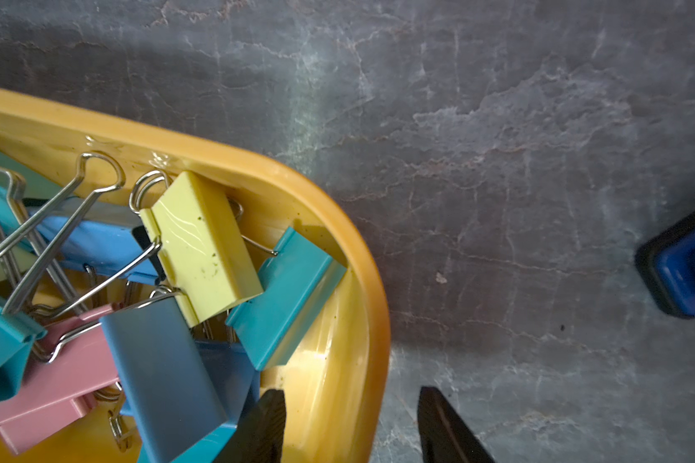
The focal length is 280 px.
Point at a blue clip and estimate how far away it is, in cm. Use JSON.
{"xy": [301, 276], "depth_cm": 11.7}
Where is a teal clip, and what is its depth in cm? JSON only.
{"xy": [234, 377], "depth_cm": 12.3}
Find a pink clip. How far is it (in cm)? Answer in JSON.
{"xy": [53, 399], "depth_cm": 11.4}
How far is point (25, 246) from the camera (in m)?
0.124
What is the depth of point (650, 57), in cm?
12.6
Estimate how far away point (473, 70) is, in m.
0.131
